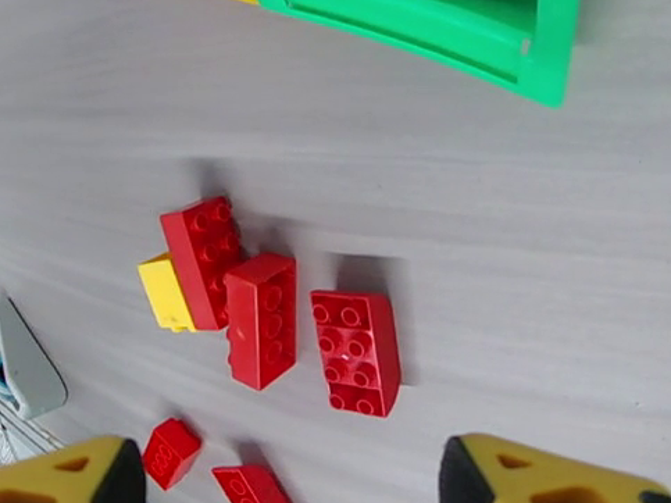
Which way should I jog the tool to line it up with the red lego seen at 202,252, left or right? Left.
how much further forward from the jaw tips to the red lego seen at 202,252 0.181m.
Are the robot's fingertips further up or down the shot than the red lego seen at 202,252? Down.
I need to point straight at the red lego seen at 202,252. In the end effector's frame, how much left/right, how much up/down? 0.051m left, then 0.080m down.
